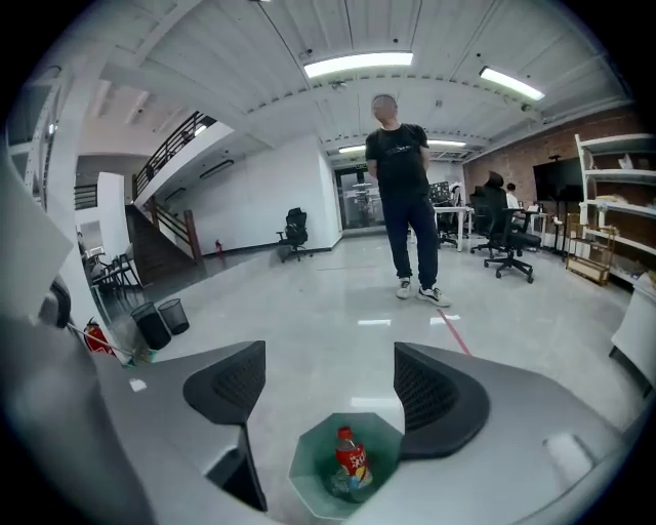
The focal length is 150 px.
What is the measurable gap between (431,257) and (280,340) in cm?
117.9

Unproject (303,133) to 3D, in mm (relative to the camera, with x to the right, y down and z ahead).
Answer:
(-567, -2934, 2829)

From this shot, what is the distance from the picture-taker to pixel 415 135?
84.2cm

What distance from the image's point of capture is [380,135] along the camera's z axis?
2.995ft

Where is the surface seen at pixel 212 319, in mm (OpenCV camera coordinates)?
(-1106, 514, 1225)

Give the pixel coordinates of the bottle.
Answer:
(351,458)

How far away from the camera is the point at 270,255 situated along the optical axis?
2856 mm

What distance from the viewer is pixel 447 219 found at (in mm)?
2347

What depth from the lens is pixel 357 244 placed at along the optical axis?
3.790 meters

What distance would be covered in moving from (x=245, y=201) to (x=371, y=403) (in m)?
4.410

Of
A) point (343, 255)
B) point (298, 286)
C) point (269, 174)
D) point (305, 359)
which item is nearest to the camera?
point (305, 359)

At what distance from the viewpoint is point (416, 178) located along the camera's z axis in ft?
2.992

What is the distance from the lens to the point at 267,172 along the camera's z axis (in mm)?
3234

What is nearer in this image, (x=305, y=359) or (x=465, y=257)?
(x=305, y=359)

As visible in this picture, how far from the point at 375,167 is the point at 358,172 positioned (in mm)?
4242

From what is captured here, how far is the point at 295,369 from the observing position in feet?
2.272

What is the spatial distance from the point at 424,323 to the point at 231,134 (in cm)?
372.5

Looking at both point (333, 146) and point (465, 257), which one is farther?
point (333, 146)
